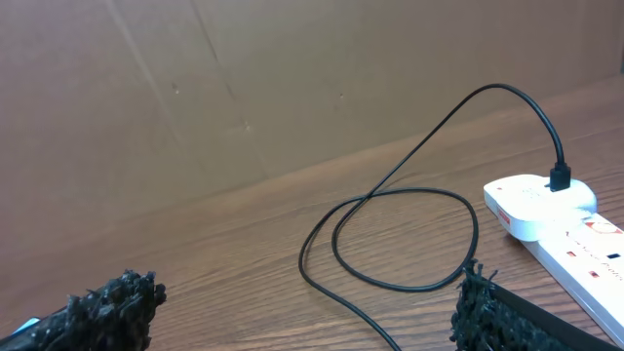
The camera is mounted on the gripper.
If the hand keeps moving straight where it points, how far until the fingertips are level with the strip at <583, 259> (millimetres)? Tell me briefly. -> 128 millimeters forward.
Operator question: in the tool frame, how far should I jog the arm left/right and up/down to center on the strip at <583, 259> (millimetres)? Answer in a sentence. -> Shift 217 millimeters to the right and 94 millimeters down.
